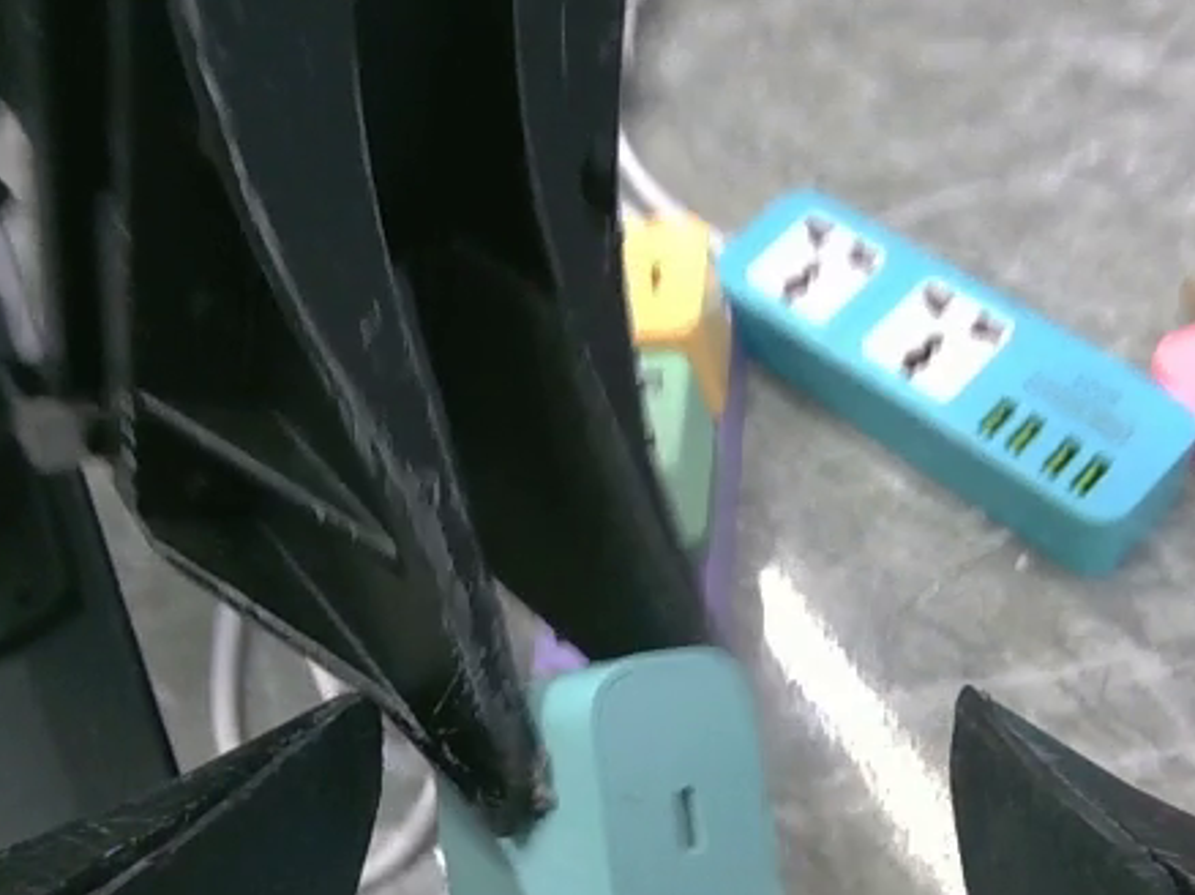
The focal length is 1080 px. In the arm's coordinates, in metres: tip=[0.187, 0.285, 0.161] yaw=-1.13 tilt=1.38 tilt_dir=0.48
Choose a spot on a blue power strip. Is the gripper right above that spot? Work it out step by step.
Blue power strip: pixel (1038, 427)
Spot straight below the gripper: (658, 719)
Error right in the image ≈ 0.078 m
Error up in the image ≈ 0.129 m
Image right, in the arm's axes = (cos(yaw), sin(yaw)) = (cos(-1.13), sin(-1.13)) = (0.427, -0.904)
Image up, in the arm's axes = (-sin(yaw), cos(yaw)) = (0.904, 0.427)
Move = error right · image right + error up · image up = 0.078 · (0.427, -0.904) + 0.129 · (0.904, 0.427) = (0.150, -0.015) m
New position = tip + move = (0.187, 0.285) + (0.150, -0.015) = (0.337, 0.270) m
Distance to move = √(0.150² + (-0.015)²) = 0.151 m
Lined up (within 0.02 m)? 0.151 ≥ 0.02, so no
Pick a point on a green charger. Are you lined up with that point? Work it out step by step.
Green charger: pixel (642, 893)
Spot straight below the gripper: (658, 719)
Error right in the image ≈ 0.001 m
Error up in the image ≈ -0.025 m
Image right, in the arm's axes = (cos(yaw), sin(yaw)) = (cos(-1.13), sin(-1.13)) = (0.427, -0.904)
Image up, in the arm's axes = (-sin(yaw), cos(yaw)) = (0.904, 0.427)
Move = error right · image right + error up · image up = 0.001 · (0.427, -0.904) + (-0.025) · (0.904, 0.427) = (-0.022, -0.012) m
New position = tip + move = (0.187, 0.285) + (-0.022, -0.012) = (0.165, 0.273) m
Distance to move = √((-0.022)² + (-0.012)²) = 0.025 m
Lined up (within 0.02 m)? 0.025 ≥ 0.02, so no
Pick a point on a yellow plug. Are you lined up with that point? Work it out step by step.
Yellow plug: pixel (680, 312)
Spot straight below the gripper: (658, 719)
Error right in the image ≈ -0.016 m (measured parallel to the ground, though from here the point appears right of the landing spot)
Error up in the image ≈ 0.149 m
Image right, in the arm's axes = (cos(yaw), sin(yaw)) = (cos(-1.13), sin(-1.13)) = (0.427, -0.904)
Image up, in the arm's axes = (-sin(yaw), cos(yaw)) = (0.904, 0.427)
Move = error right · image right + error up · image up = -0.016 · (0.427, -0.904) + 0.149 · (0.904, 0.427) = (0.128, 0.078) m
New position = tip + move = (0.187, 0.285) + (0.128, 0.078) = (0.315, 0.363) m
Distance to move = √(0.128² + 0.078²) = 0.150 m
Lined up (within 0.02 m)? 0.150 ≥ 0.02, so no
